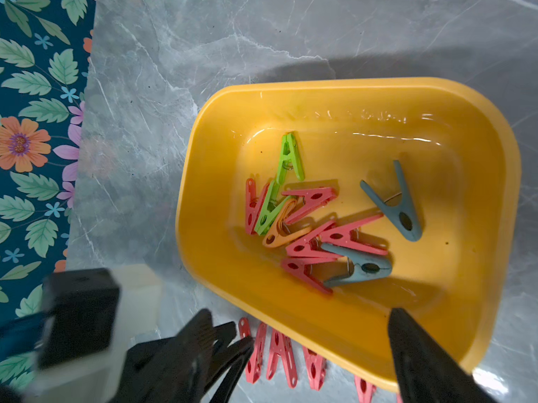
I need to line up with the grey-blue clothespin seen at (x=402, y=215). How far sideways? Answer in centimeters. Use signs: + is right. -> 8.3
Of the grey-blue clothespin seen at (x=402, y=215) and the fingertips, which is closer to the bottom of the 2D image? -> the fingertips
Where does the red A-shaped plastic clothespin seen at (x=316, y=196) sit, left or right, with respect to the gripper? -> right
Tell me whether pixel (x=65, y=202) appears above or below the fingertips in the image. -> above
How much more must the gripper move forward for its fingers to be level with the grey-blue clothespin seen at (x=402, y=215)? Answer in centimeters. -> 9.1
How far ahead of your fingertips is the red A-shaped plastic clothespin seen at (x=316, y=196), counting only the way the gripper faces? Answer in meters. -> 0.126
